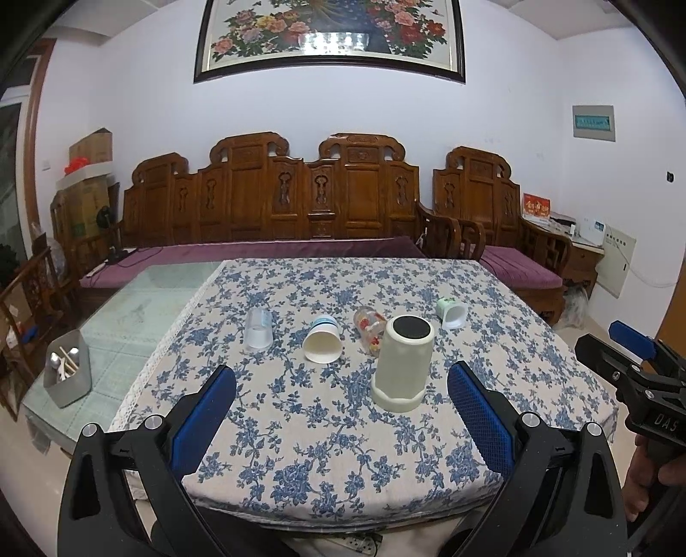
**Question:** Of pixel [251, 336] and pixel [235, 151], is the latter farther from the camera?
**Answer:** Yep.

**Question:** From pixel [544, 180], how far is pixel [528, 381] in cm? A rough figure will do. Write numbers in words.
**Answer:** One hundred ninety-six centimetres.

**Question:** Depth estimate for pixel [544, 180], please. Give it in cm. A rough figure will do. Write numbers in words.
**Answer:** One hundred forty-nine centimetres.

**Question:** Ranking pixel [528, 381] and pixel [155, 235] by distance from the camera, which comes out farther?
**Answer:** Pixel [155, 235].

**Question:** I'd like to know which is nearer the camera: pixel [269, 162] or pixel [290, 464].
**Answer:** Pixel [290, 464].

